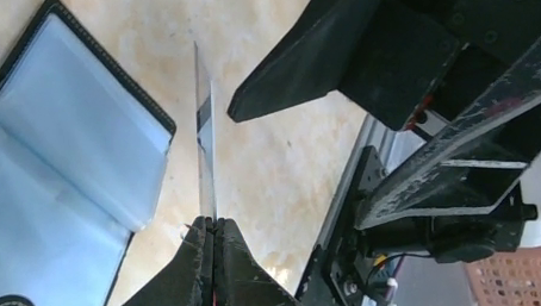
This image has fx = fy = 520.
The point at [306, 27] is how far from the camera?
0.202 m
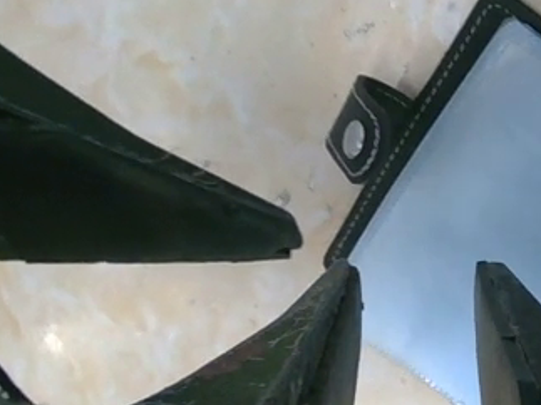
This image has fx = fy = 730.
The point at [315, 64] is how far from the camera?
0.234 m
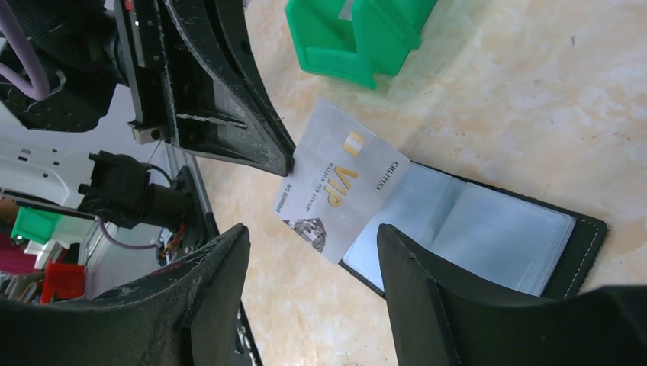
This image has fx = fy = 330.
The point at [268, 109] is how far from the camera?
0.185 m
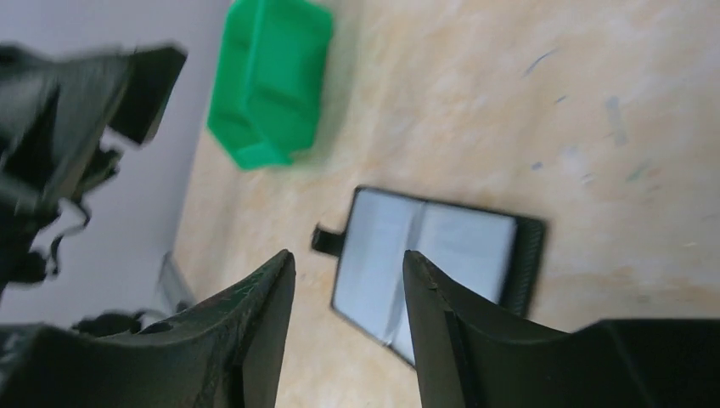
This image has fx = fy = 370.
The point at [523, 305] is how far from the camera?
0.179 m
